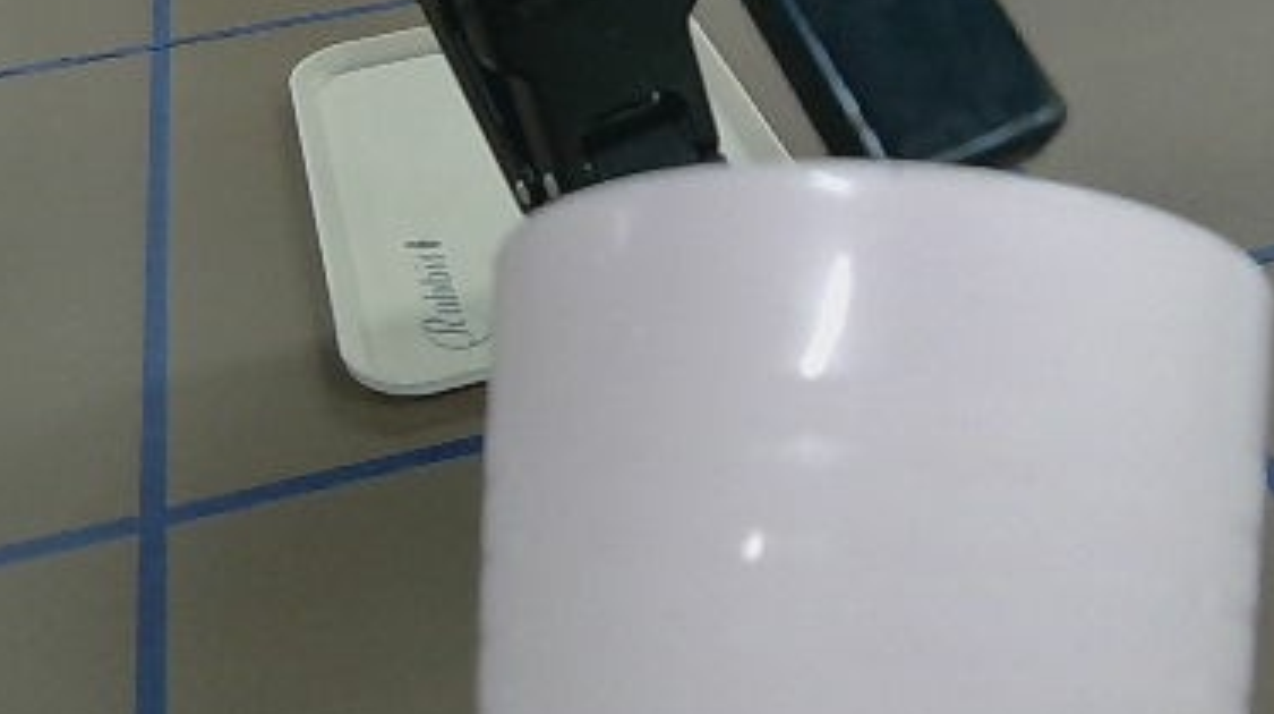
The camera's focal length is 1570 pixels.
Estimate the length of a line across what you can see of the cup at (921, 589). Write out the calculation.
Actual span ≈ 8.2 cm
Edges: (482, 580), (1256, 596)
Span in pixels = √((1256 − 482)² + (596 − 580)²) = 774 px
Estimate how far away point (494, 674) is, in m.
0.17
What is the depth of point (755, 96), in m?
0.82
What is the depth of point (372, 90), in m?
0.85
